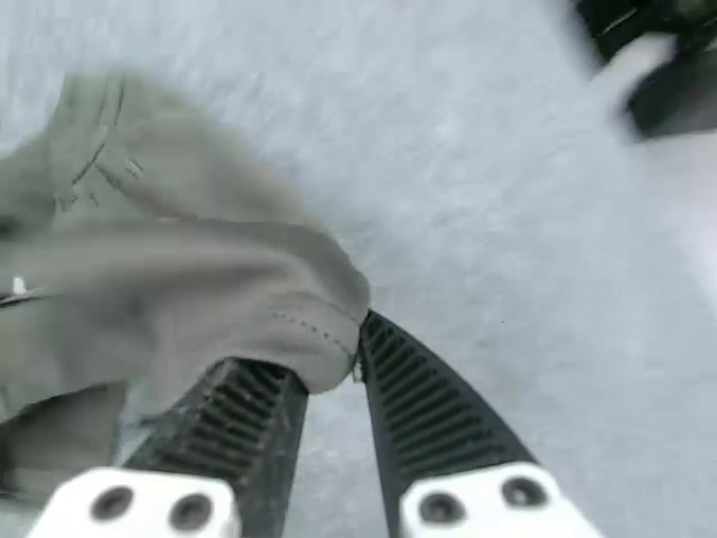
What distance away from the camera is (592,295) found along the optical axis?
382 mm

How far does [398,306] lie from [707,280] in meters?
0.289

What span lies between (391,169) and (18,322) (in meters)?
0.212

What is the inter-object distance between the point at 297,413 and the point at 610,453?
37.9 centimetres

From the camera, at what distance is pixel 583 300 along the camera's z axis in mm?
380

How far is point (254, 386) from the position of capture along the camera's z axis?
10.2 centimetres

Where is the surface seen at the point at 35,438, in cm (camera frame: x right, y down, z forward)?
(-13.1, 7.3, 21.1)

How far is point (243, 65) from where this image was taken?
280 millimetres

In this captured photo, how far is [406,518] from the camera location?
7.3 cm

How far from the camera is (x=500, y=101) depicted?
1.118 feet

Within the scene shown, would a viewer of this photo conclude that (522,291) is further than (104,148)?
Yes

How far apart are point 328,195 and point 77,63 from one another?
0.144 m

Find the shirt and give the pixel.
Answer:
[169, 258]

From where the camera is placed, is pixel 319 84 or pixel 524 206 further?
pixel 524 206

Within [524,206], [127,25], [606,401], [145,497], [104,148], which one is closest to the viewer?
[145,497]

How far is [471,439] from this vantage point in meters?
0.089

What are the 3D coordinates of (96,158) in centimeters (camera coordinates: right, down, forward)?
(-10.6, -4.3, 21.1)

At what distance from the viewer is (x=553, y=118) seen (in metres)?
0.357
